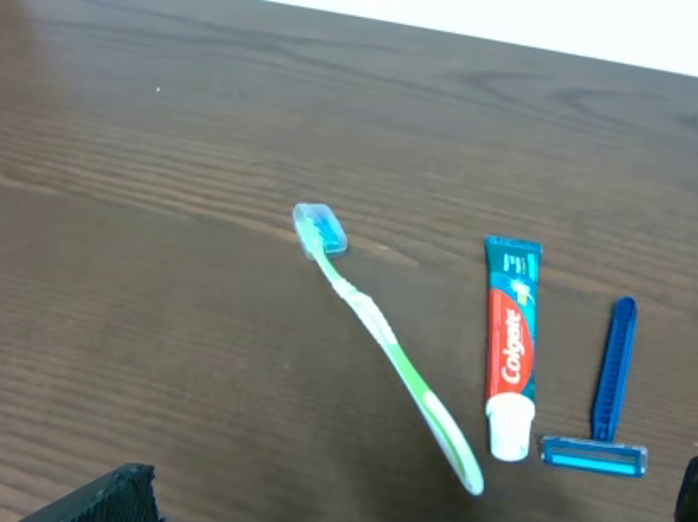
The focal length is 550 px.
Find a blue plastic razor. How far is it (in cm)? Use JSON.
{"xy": [595, 455], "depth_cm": 24.2}
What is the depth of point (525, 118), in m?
0.452
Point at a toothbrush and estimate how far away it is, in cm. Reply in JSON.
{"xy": [319, 228], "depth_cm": 31.8}
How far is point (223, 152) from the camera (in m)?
0.379
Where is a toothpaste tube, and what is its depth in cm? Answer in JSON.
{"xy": [513, 255], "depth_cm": 32.2}
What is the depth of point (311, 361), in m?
0.269
